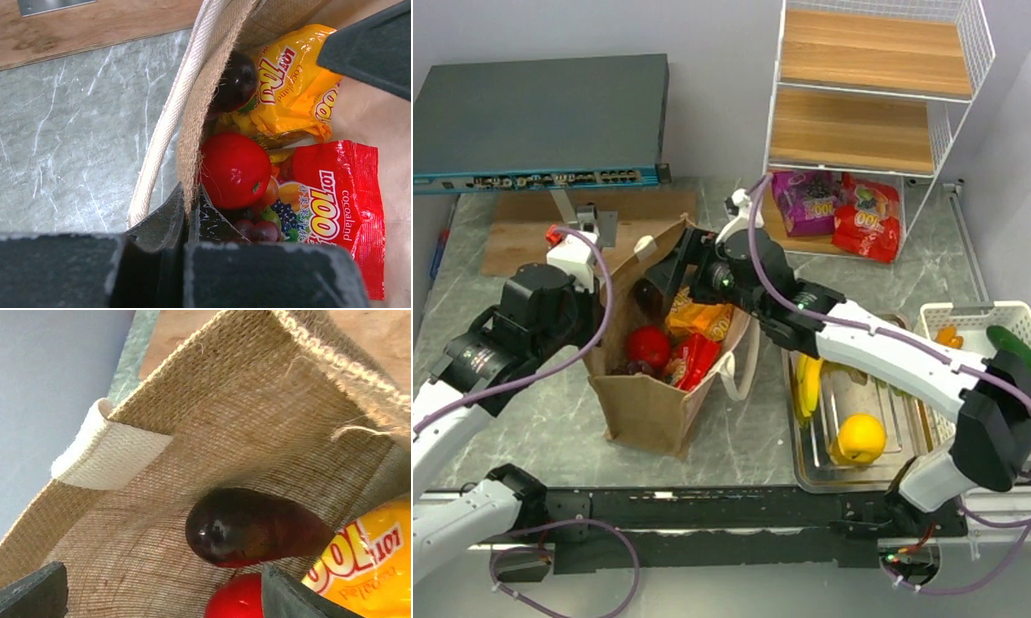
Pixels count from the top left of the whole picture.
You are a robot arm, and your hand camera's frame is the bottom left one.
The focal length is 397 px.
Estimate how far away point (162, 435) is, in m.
0.15
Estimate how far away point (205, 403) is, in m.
0.14
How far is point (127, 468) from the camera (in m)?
0.16
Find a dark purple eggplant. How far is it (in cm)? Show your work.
Pixel: (250, 528)
Edge pixels: (259, 492), (259, 563)
Span in pixels = 563 - 492 = 71 px
Physical span ≈ 4.1 cm
Depth = focal length × physical span / span in pixels = 397 × 4.1 / 71 = 22.9 cm
